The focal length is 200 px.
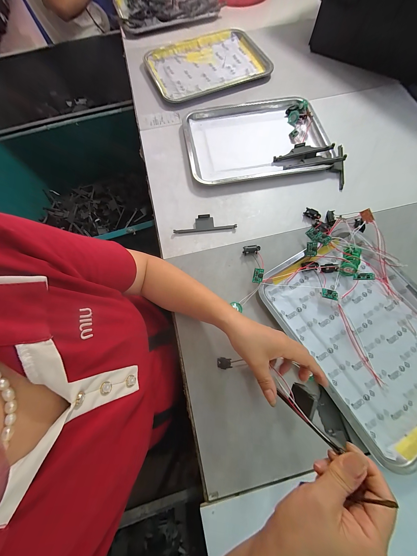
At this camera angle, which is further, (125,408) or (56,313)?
(125,408)

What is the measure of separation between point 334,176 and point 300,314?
1.195 ft

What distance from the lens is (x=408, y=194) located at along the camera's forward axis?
1.498 ft

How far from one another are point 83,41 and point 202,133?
36.14 inches

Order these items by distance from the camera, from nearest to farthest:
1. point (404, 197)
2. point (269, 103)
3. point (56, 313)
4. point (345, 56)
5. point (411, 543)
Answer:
point (56, 313) → point (411, 543) → point (404, 197) → point (269, 103) → point (345, 56)

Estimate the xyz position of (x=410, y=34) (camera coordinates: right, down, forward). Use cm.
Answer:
(50.2, -60.7, 48.8)

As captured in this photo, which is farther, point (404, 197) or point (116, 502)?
point (404, 197)

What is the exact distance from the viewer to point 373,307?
376 millimetres

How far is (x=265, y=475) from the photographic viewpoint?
0.295 meters

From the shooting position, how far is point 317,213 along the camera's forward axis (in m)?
0.431

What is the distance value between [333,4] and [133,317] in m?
0.977

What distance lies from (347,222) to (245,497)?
52.6 centimetres

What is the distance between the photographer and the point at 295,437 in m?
0.302

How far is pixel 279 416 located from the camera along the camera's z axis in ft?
1.025

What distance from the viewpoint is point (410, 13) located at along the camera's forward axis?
17.81 inches

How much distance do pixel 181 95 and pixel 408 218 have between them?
0.689 meters

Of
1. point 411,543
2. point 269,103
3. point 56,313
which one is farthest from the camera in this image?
point 269,103

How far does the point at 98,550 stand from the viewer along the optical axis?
176mm

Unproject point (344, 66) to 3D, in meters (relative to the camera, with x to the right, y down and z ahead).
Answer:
(0.435, -0.673, 0.625)

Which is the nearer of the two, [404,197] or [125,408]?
[125,408]

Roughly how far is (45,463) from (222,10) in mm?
1245

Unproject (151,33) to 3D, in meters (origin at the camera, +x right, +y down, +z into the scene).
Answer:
(-0.204, -0.873, 0.700)

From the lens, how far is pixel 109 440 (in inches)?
7.94
